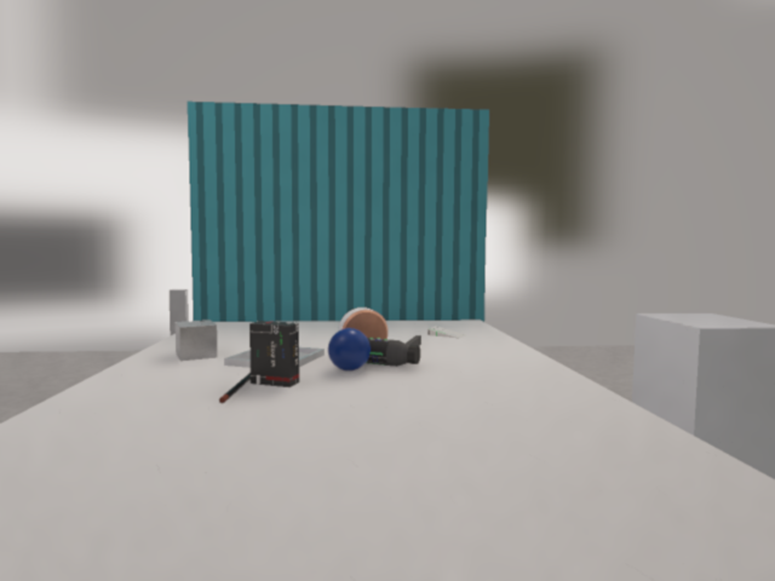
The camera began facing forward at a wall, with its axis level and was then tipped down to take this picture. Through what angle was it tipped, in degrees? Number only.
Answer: 5
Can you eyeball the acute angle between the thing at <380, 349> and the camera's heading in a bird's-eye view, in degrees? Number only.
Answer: 66
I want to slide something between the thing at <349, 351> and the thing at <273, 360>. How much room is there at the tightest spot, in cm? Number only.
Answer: 7
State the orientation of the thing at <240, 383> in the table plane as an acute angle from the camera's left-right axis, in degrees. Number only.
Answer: 89
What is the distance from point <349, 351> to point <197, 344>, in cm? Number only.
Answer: 29
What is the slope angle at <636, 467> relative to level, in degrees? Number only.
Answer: 0
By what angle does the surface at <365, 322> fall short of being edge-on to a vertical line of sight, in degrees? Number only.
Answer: 0
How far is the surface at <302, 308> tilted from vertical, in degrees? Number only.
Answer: 0
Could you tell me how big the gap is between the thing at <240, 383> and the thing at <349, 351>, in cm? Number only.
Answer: 11
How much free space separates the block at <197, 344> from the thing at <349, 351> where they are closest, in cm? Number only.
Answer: 22
